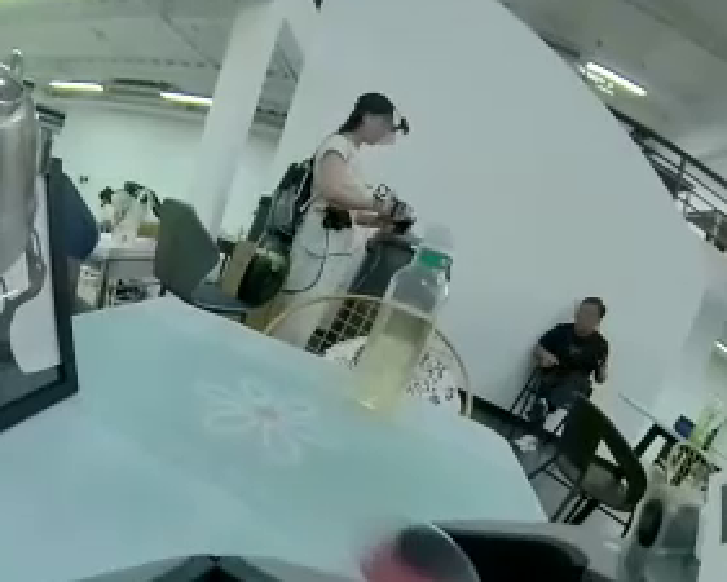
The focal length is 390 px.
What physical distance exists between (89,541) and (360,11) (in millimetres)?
3850

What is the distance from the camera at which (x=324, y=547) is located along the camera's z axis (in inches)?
9.10

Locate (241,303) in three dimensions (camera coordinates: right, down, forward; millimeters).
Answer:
(-581, 54, 1861)

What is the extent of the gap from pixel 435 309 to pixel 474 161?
2.950 metres

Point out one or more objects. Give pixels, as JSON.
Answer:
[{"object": "cup", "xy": [441, 557]}]

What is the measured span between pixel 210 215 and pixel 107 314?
7.313ft

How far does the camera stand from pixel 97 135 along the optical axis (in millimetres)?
4108

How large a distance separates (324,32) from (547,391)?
3.396m

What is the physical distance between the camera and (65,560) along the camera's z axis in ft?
0.410

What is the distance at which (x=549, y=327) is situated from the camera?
329.3 cm

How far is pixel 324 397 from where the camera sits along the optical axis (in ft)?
1.591

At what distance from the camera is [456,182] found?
10.435 ft

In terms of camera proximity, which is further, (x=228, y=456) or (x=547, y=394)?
(x=547, y=394)

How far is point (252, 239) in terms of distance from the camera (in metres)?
2.666

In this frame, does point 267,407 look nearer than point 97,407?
No

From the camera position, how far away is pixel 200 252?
4.860 ft

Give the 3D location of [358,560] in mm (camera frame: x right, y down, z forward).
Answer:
(8, 178, 233)

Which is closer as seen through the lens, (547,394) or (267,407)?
(267,407)
